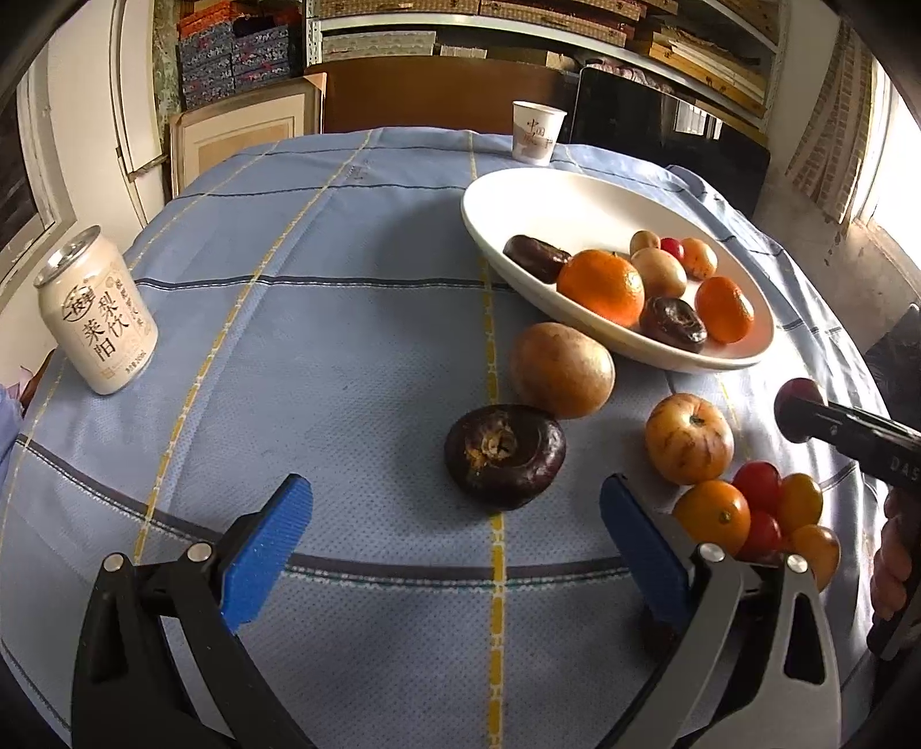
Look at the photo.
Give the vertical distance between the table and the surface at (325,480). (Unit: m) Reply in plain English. Measured up from the table, the surface at (325,480) is at 0.000 metres.
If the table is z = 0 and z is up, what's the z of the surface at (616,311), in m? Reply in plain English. Relative to the table, the height of the surface at (616,311) is 0.038 metres.
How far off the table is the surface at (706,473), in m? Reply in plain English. The surface at (706,473) is 0.027 metres above the table.
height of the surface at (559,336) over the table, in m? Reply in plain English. The surface at (559,336) is 0.042 metres above the table.
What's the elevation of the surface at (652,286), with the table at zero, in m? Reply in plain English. Measured up from the table, the surface at (652,286) is at 0.024 metres.
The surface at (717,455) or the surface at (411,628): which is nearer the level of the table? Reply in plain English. Of the surface at (717,455) and the surface at (411,628), the surface at (411,628) is lower.
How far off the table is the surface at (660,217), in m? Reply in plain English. Relative to the table, the height of the surface at (660,217) is 0.025 metres.
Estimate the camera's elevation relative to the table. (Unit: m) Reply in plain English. The camera is 0.134 metres above the table.
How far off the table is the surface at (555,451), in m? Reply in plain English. The surface at (555,451) is 0.017 metres above the table.
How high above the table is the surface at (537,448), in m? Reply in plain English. Relative to the table, the height of the surface at (537,448) is 0.019 metres.
